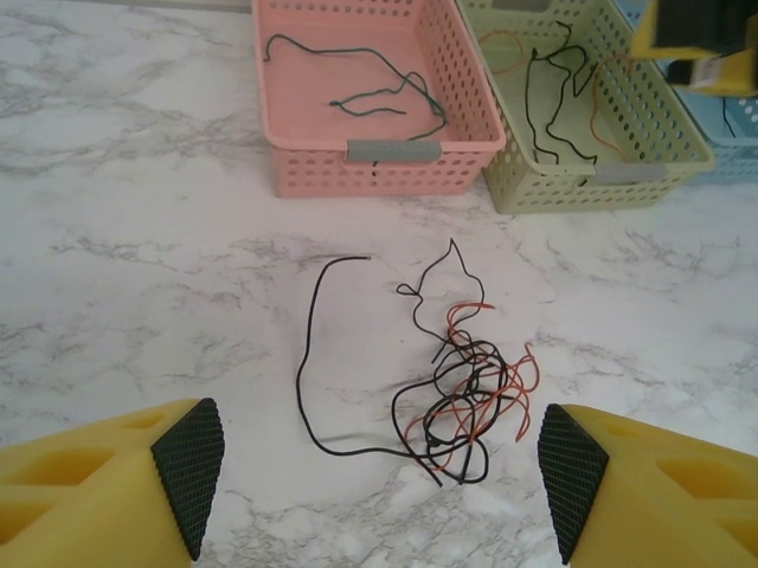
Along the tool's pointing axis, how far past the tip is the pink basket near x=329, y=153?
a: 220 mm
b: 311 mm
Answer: b
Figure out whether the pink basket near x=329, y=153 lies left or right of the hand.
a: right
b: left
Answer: b
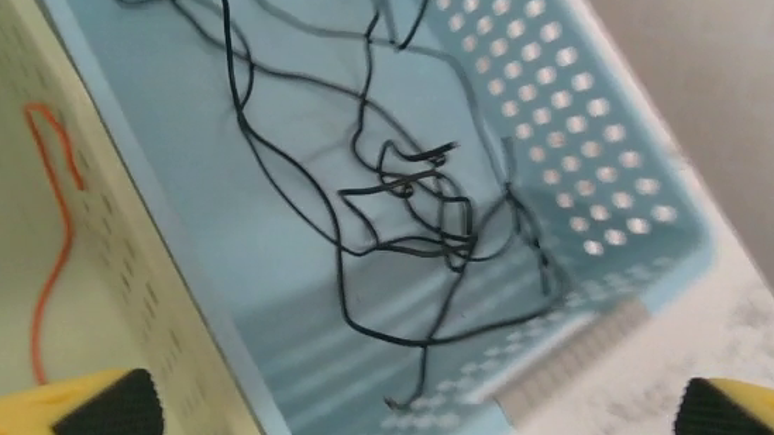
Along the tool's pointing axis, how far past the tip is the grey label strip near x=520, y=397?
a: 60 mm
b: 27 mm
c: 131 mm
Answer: a
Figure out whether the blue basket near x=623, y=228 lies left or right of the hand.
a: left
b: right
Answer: b
